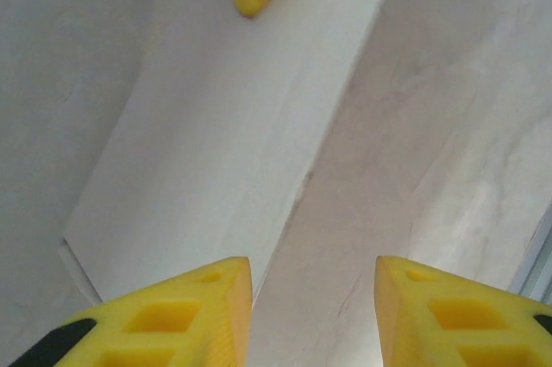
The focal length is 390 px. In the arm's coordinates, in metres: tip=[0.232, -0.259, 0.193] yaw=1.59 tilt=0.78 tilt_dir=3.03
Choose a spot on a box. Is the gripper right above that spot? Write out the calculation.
Box: at (228, 120)
Spot straight below the gripper: (279, 265)
Gap right in the image ≈ -0.028 m
Gap up in the image ≈ 0.064 m
Image right, in the arm's axes = (cos(yaw), sin(yaw)) = (cos(1.59), sin(1.59)) = (-0.019, 1.000)
Image up, in the arm's axes = (-sin(yaw), cos(yaw)) = (-1.000, -0.019)
Move = gap right × image right + gap up × image up = -0.028 × (-0.019, 1.000) + 0.064 × (-1.000, -0.019) = (-0.063, -0.029) m
New position = tip + move = (0.232, -0.259) + (-0.063, -0.029) = (0.169, -0.288) m
Distance to move = √((-0.063)² + (-0.029)²) = 0.069 m
Lined up (within 0.02 m)? 0.069 ≥ 0.02, so no
